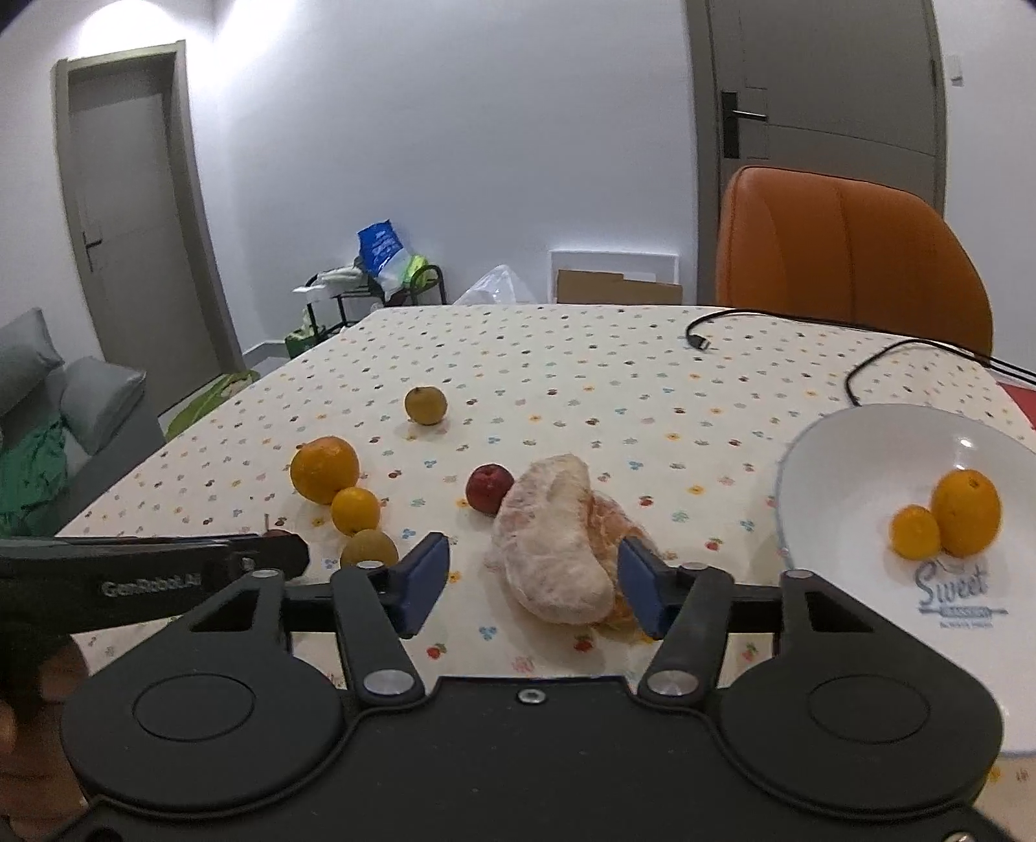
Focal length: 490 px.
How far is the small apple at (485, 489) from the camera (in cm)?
24.5
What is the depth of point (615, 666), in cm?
15.9
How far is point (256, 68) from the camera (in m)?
1.63
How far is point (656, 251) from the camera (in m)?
1.57
